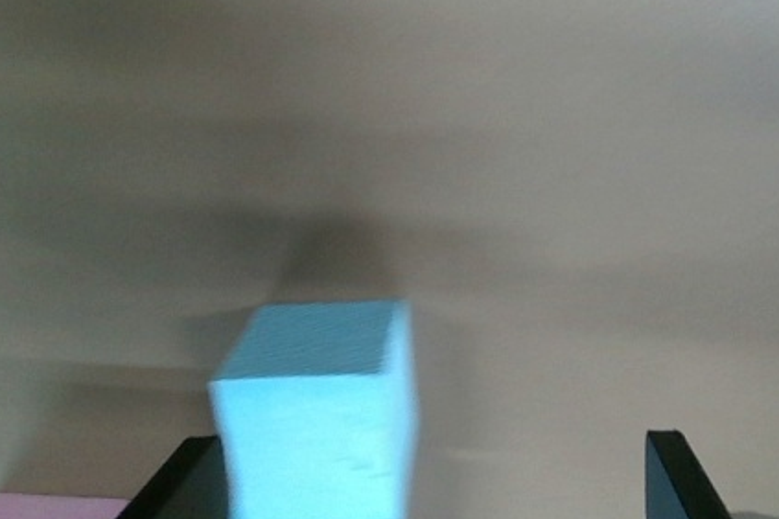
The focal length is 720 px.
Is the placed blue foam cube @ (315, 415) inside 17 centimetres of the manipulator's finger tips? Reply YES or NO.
YES.
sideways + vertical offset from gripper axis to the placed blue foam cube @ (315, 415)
Left 4.6 centimetres; down 2.7 centimetres.
